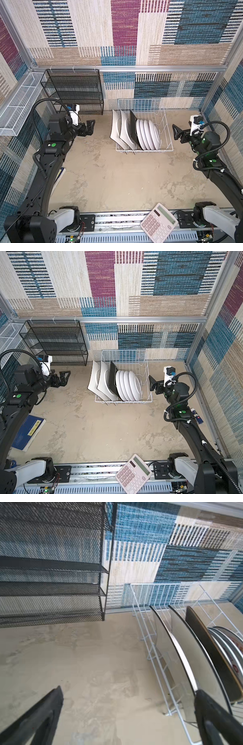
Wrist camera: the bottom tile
checking depth order, pixel [149, 585] or pixel [236, 583] nearer the camera?
Pixel [149, 585]

Where along the depth axis is pixel [75, 644], counting from the camera? Roughly is fine. Spell it out.
Forty-six centimetres

How far apart are pixel [75, 644] and pixel [236, 583] in real space, point to point? Roughly is fine. Spell it out.
Eighty-six centimetres

How much depth separates pixel [241, 734] from pixel [219, 570]? Roughly is fine. Spell it out.
Fifty-five centimetres

Can you estimate how far pixel [144, 528] is from pixel [241, 734]? Roughly is fine. Spell it out.
Forty-six centimetres

Estimate the real-world distance between pixel [219, 570] and pixel [180, 566]. Roughly is fine. Spell it out.
Twenty-three centimetres

the depth at pixel [180, 566]? Roughly is fine. Spell it out.
Fifty-four centimetres

